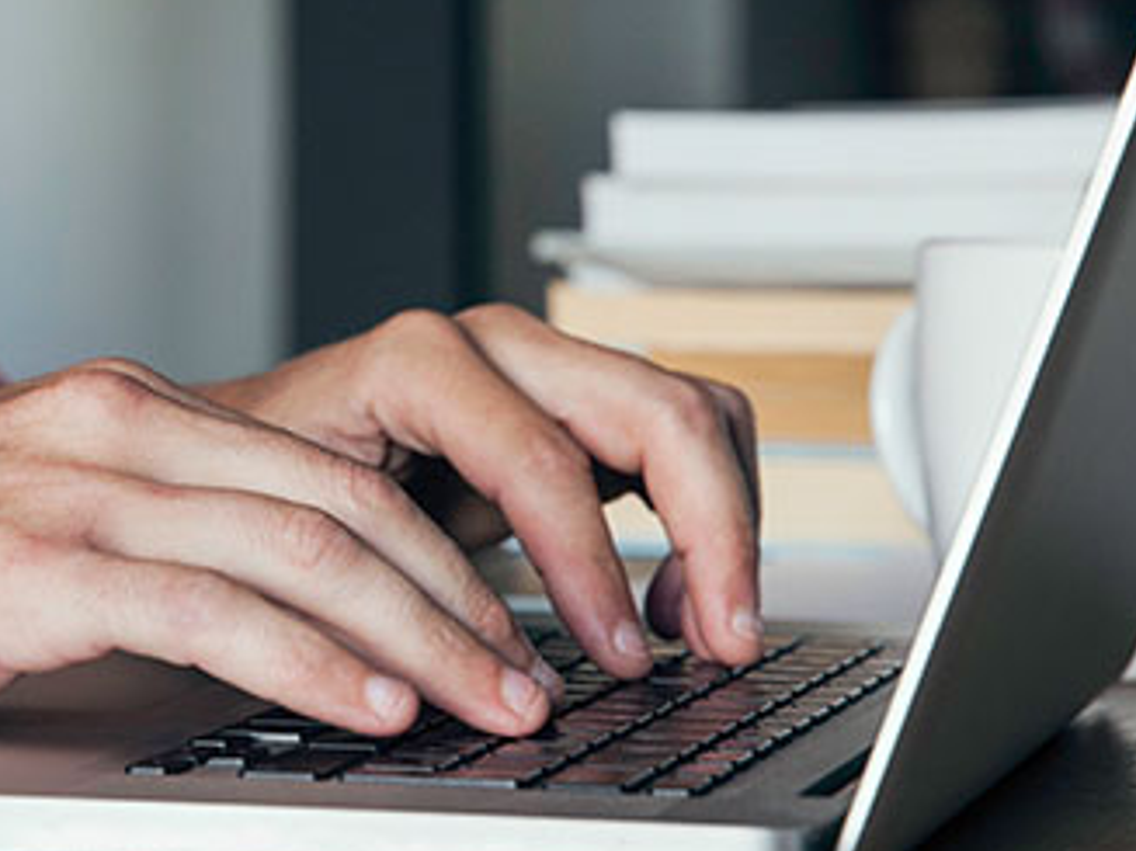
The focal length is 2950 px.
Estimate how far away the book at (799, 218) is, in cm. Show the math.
Endpoints: (582, 225), (1067, 231)
Physical span ≈ 23.0 cm
Span in pixels = √((1067 − 582)² + (231 − 225)²) = 485 px
Depth = focal length × physical span / span in pixels = 2950 × 23.0 / 485 = 139.9 cm
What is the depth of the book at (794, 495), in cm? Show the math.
Endpoints: (606, 517), (909, 511)
Physical span ≈ 13.2 cm
Span in pixels = √((909 − 606)² + (517 − 511)²) = 303 px
Depth = focal length × physical span / span in pixels = 2950 × 13.2 / 303 = 128.5 cm
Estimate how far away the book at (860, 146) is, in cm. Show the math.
Endpoints: (606, 139), (1108, 139)
Physical span ≈ 24.0 cm
Span in pixels = 1108 − 606 = 502 px
Depth = focal length × physical span / span in pixels = 2950 × 24.0 / 502 = 141.0 cm
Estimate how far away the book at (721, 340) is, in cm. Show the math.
Endpoints: (546, 295), (909, 307)
Physical span ≈ 16.3 cm
Span in pixels = √((909 − 546)² + (307 − 295)²) = 363 px
Depth = focal length × physical span / span in pixels = 2950 × 16.3 / 363 = 132.5 cm
